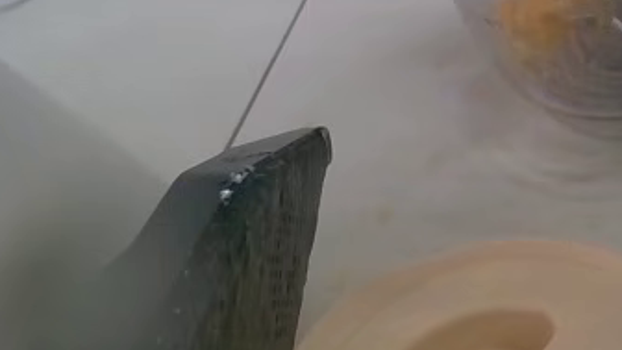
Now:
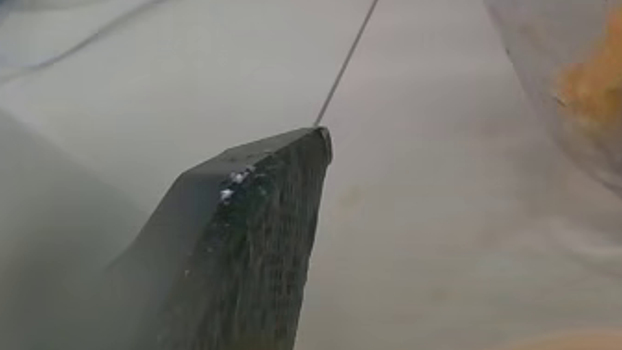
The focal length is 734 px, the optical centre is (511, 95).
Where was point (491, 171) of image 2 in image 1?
[438, 98]
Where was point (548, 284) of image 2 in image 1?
[486, 201]
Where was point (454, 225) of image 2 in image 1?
[400, 149]
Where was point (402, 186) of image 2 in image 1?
[353, 113]
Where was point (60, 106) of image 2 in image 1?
[26, 45]
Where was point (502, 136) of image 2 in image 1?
[450, 65]
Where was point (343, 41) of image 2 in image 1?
out of view
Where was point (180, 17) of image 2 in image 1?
out of view
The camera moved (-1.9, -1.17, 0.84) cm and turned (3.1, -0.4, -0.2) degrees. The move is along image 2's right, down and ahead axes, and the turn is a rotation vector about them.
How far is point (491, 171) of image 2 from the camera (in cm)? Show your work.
Same point in image 1: (438, 98)
Lens distortion: small
With the camera's turn undone = (438, 98) rotated by (-3.1, 0.4, 0.2) degrees = (443, 137)
Parallax in x = 443 - 491 = -48 px
Pixels from centre = 443 - 511 = -68 px
Depth = (focal length * move right - pixels from centre * move ahead) / parallax = (734 * (-1.9) - (-68) * 0.84) / (-48) = (-1394.6 - (-57.12)) / (-48) = -1337.48 / (-48) = 27.9 cm
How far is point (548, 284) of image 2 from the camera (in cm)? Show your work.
Same point in image 1: (486, 201)
Lens distortion: small
With the camera's turn undone = (486, 201) rotated by (-3.1, 0.4, 0.2) degrees = (490, 242)
Parallax in x = 490 - 548 = -58 px
Pixels from centre = 490 - 511 = -21 px
Depth = (focal length * move right - pixels from centre * move ahead) / parallax = (734 * (-1.9) - (-21) * 0.84) / (-58) = (-1394.6 - (-17.64)) / (-58) = -1376.96 / (-58) = 23.7 cm
